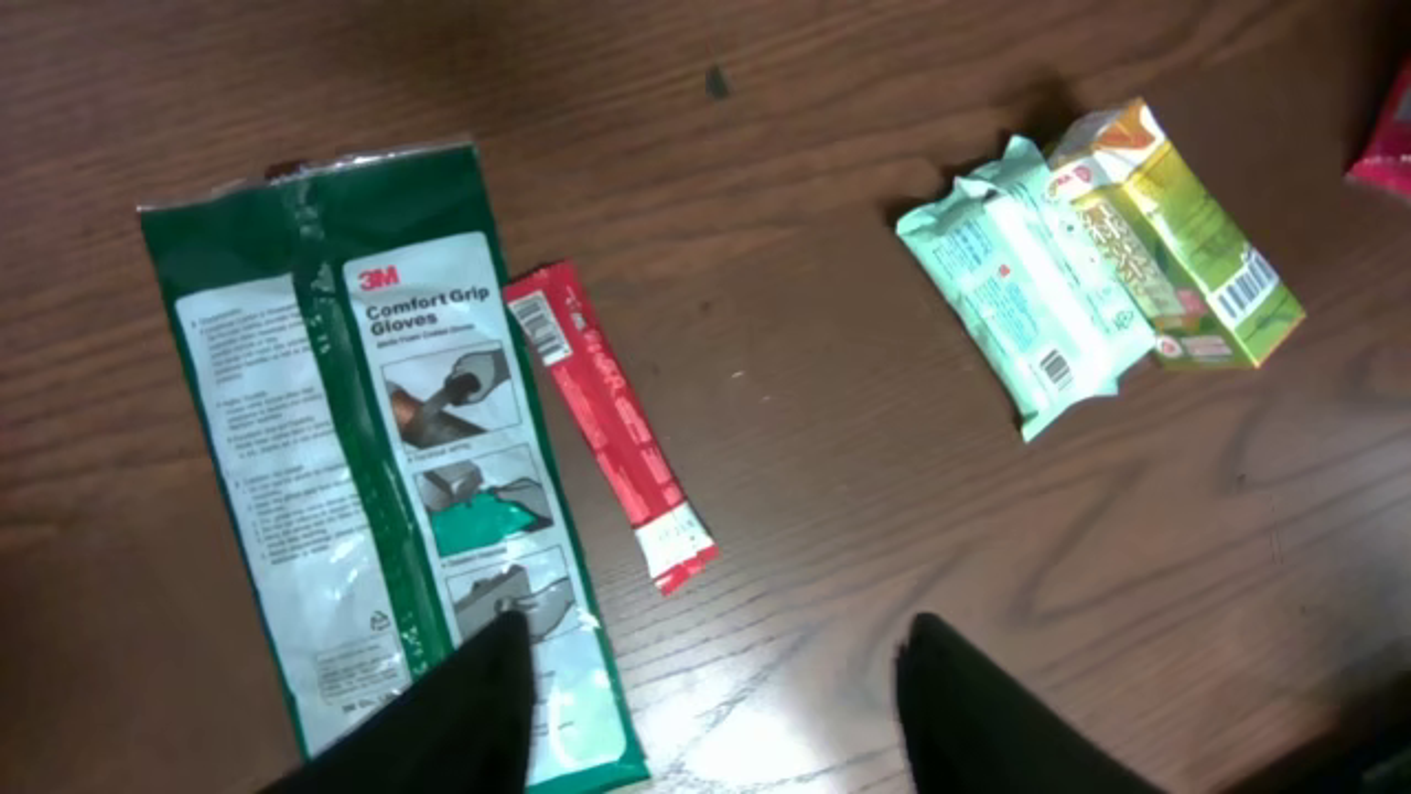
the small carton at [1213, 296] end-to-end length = 0.139 m
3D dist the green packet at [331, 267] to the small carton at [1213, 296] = 0.388 m
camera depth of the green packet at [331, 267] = 0.302 m
